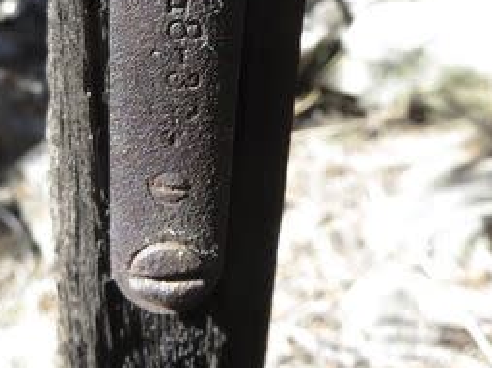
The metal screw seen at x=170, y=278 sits 163 millimeters from the camera.
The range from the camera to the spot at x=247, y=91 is 164 millimeters.
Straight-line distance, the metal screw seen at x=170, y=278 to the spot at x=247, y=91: 26 millimeters.
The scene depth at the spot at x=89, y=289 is 179 millimeters.
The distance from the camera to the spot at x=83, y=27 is 164 millimeters.
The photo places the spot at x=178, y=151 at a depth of 157 millimeters.
